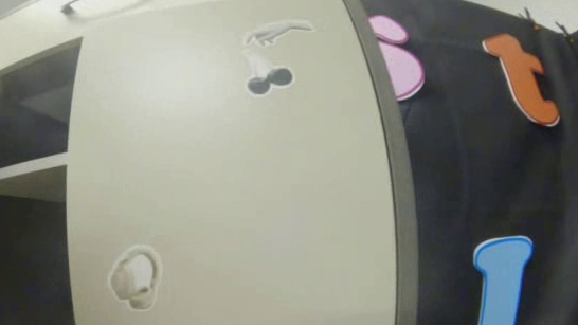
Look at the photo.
Estimate how far from the lens the shelf at (15, 175) is. In cm, please.
31.5 cm
How much farther into the scene does the surface at (472, 74) lie than the surface at (172, 205)? In cm, please.
37.7 cm
the depth at the surface at (156, 223)? In cm, please.
22.7 cm
How much distance separates the camera from the surface at (186, 159)? In cm, please.
24.3 cm
Calculate the distance from the surface at (172, 205) to the shelf at (15, 175). In cm, please.
25.5 cm
